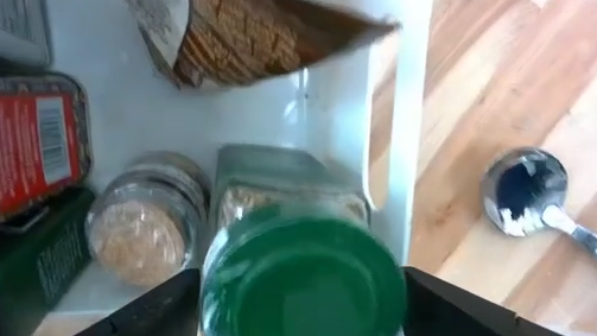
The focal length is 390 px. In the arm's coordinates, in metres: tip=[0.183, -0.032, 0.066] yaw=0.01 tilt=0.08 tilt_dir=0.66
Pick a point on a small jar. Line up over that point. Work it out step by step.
Small jar: pixel (148, 213)
Going straight down, the gripper lands at: (299, 283)
Error right in the image: about -0.046 m
Error up in the image: about 0.015 m
Image right, in the arm's axes = (cos(yaw), sin(yaw)) = (cos(0.01), sin(0.01)) = (1.000, 0.010)
Image up, in the arm's axes = (-sin(yaw), cos(yaw)) = (-0.010, 1.000)
Move = error right * image right + error up * image up = -0.046 * (1.000, 0.010) + 0.015 * (-0.010, 1.000) = (-0.046, 0.015) m
Goal = tip + move = (0.183, -0.032) + (-0.046, 0.015) = (0.137, -0.017) m
Distance to move = sqrt((-0.046)^2 + 0.015^2) = 0.048 m
Lined up to begin with (within 0.02 m)? 0.048 >= 0.02, so no
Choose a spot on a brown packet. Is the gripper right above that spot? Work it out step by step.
Brown packet: pixel (226, 42)
Going straight down, the gripper lands at: (299, 283)
Error right in the image: about -0.019 m
Error up in the image: about 0.063 m
Image right, in the arm's axes = (cos(yaw), sin(yaw)) = (cos(0.01), sin(0.01)) = (1.000, 0.010)
Image up, in the arm's axes = (-sin(yaw), cos(yaw)) = (-0.010, 1.000)
Move = error right * image right + error up * image up = -0.019 * (1.000, 0.010) + 0.063 * (-0.010, 1.000) = (-0.020, 0.063) m
Goal = tip + move = (0.183, -0.032) + (-0.020, 0.063) = (0.163, 0.031) m
Distance to move = sqrt((-0.020)^2 + 0.063^2) = 0.066 m
Lined up (within 0.02 m)? 0.066 >= 0.02, so no
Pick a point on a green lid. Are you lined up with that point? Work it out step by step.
Green lid: pixel (304, 306)
Going straight down, the gripper lands at: (299, 283)
Error right in the image: about -0.003 m
Error up in the image: about 0.008 m, after correcting for the viewing angle (in raw pixels, the point is below the landing spot)
Image right, in the arm's axes = (cos(yaw), sin(yaw)) = (cos(0.01), sin(0.01)) = (1.000, 0.010)
Image up, in the arm's axes = (-sin(yaw), cos(yaw)) = (-0.010, 1.000)
Move = error right * image right + error up * image up = -0.003 * (1.000, 0.010) + 0.008 * (-0.010, 1.000) = (-0.003, 0.008) m
Goal = tip + move = (0.183, -0.032) + (-0.003, 0.008) = (0.180, -0.024) m
Distance to move = sqrt((-0.003)^2 + 0.008^2) = 0.009 m
Lined up (within 0.02 m)? 0.009 < 0.02, so yes
